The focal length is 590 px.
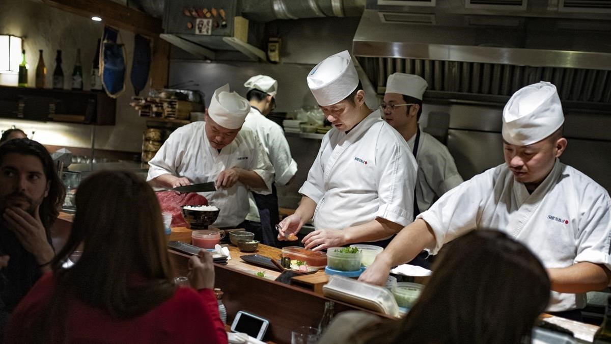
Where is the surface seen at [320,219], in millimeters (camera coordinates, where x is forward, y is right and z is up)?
(3211, 81, -259)

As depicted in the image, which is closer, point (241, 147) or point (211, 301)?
point (211, 301)

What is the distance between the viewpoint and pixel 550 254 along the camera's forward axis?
2.34 meters

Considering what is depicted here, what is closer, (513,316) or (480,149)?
(513,316)

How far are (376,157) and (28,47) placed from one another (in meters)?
6.03

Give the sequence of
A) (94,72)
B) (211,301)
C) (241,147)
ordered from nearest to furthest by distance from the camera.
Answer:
(211,301), (241,147), (94,72)

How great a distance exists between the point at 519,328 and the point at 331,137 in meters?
2.33

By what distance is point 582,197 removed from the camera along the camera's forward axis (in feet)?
7.57

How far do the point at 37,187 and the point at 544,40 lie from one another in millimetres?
4011

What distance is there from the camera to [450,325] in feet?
3.58

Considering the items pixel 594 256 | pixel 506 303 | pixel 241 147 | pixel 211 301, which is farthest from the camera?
pixel 241 147

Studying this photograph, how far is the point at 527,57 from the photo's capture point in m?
4.29

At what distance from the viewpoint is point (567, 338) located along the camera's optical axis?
1579mm

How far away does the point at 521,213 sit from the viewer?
7.89 feet

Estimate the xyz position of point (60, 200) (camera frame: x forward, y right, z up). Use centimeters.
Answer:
(225, -93, -11)

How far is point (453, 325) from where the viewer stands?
3.56ft

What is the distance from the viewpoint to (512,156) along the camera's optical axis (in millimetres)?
2328

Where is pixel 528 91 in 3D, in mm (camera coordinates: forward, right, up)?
(2355, 883, 319)

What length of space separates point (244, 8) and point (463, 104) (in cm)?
215

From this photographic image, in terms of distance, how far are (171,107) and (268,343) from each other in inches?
158

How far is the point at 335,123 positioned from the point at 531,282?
2080mm

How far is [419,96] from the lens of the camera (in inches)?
174
